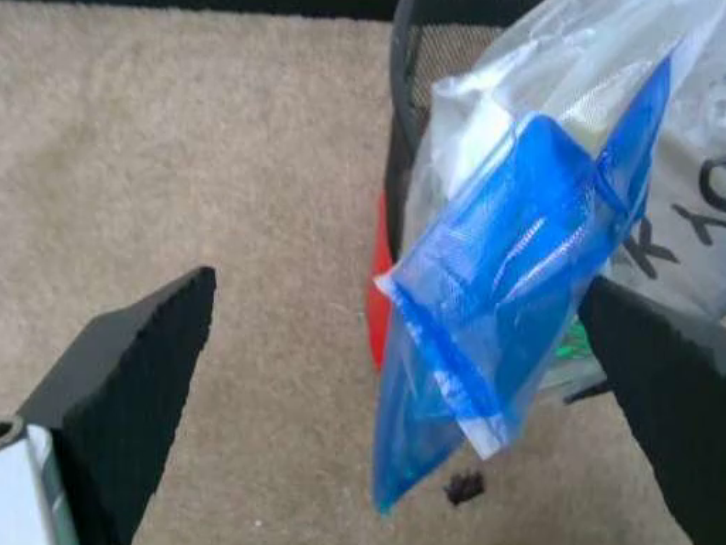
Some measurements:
The depth at the spot at pixel (x=26, y=327) is 0.423 m.
From where the picture was taken, the spot at pixel (x=48, y=279) is about 0.443 m away.
The spot at pixel (x=67, y=149) has a depth from the camera of 0.498 m.
Measured from the camera, the spot at pixel (x=171, y=514) is 0.391 m away.
Relative to the camera, the spot at pixel (x=45, y=208) sits at a depth of 0.470 m.
The camera is separated from the spot at pixel (x=293, y=78) by 0.581 m.
The camera's distance to the spot at pixel (x=269, y=527) comes out to 0.404 m.
